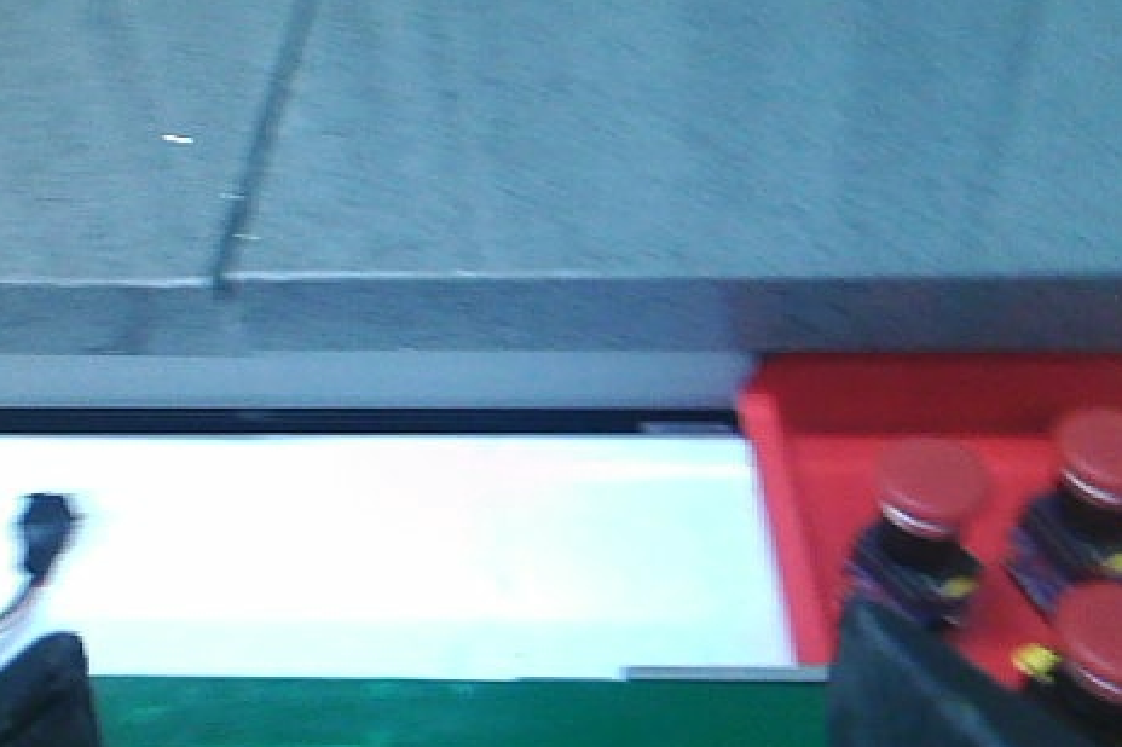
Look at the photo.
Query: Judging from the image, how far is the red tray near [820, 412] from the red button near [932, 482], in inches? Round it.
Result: 5
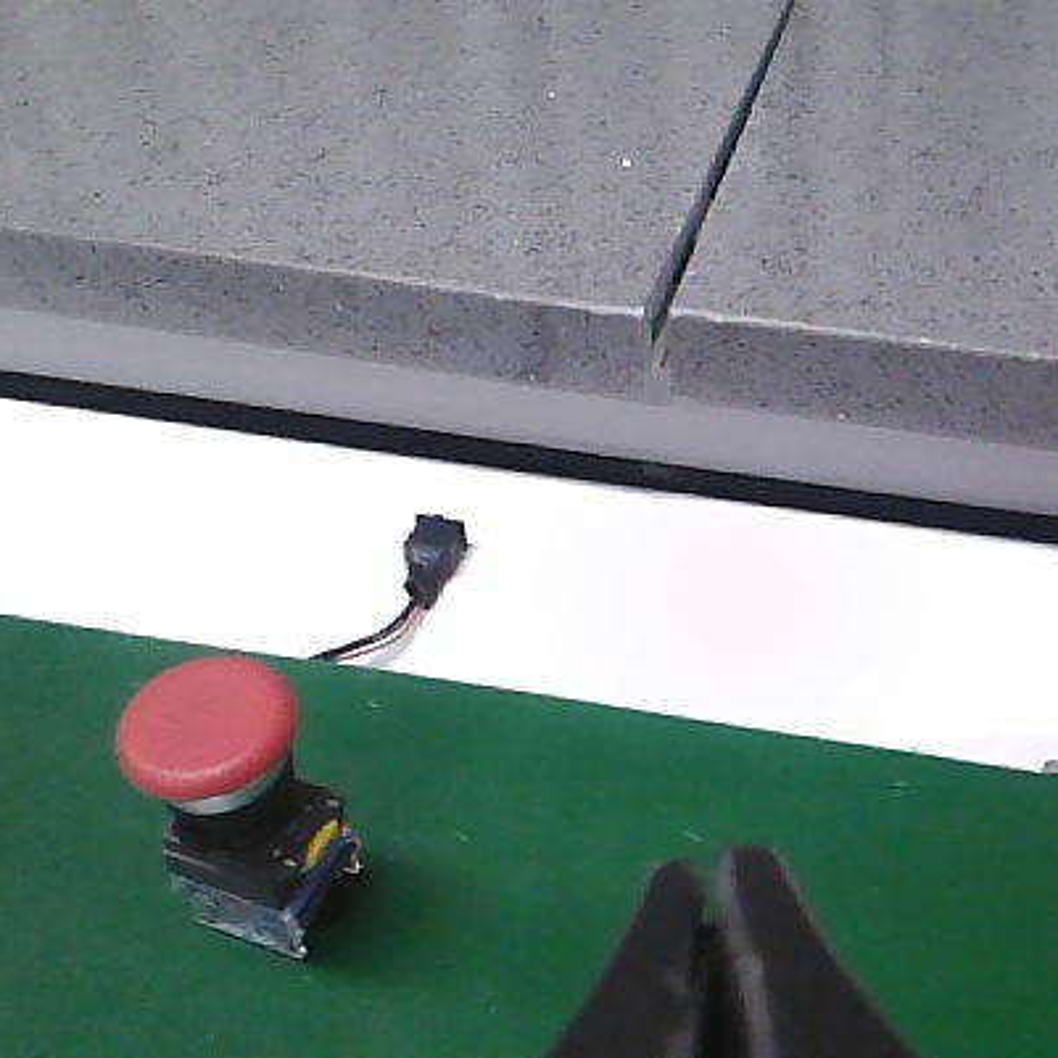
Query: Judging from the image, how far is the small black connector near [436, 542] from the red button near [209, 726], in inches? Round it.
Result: 9
